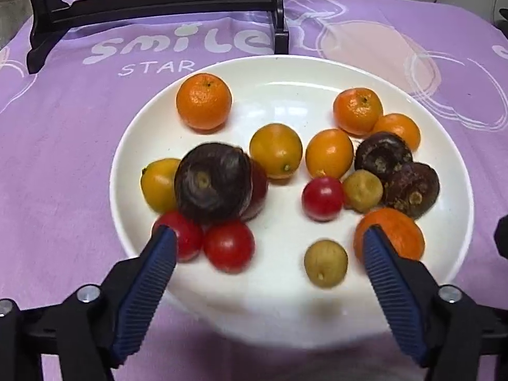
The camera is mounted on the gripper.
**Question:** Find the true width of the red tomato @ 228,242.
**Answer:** 28 millimetres

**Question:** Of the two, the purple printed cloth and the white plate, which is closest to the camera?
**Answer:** The white plate

